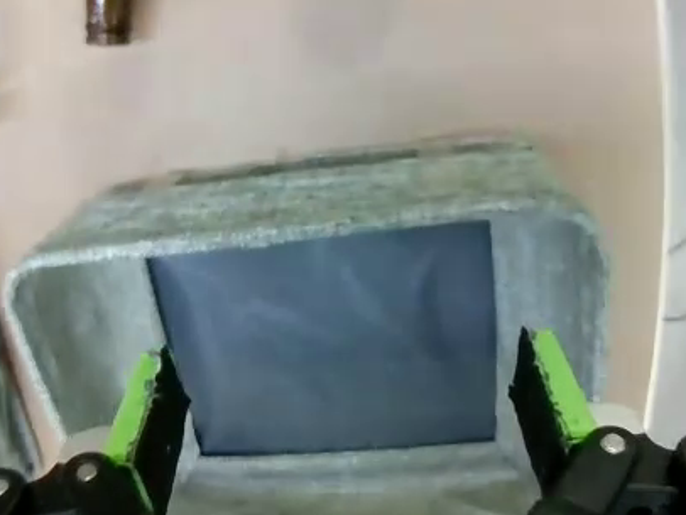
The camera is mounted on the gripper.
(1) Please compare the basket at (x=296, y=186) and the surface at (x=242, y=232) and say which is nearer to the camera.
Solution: The surface at (x=242, y=232).
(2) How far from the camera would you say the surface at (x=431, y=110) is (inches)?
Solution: Roughly 13.0 inches from the viewpoint.
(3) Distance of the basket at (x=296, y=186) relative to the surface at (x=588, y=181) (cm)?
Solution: About 17.0 centimetres, straight-line.
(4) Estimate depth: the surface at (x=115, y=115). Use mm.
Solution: Maybe 345 millimetres.
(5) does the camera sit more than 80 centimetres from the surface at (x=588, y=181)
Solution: No.
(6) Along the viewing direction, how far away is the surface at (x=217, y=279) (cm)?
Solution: Its depth is about 36.8 centimetres.
